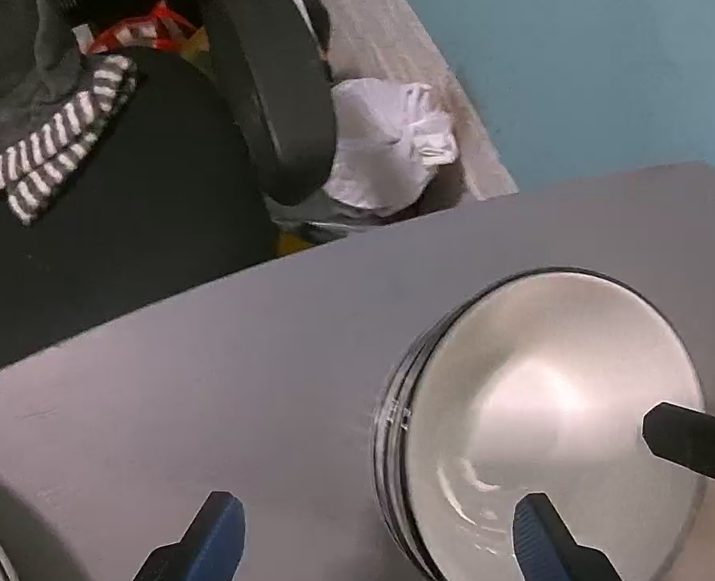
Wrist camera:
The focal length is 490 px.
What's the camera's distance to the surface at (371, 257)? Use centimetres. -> 23.1 cm
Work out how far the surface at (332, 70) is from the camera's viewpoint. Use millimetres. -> 1027 mm
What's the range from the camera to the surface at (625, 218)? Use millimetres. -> 261 mm
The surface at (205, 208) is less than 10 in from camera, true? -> No
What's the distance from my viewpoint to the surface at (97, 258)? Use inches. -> 17.2 in
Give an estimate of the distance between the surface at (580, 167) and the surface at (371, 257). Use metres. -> 0.337 m
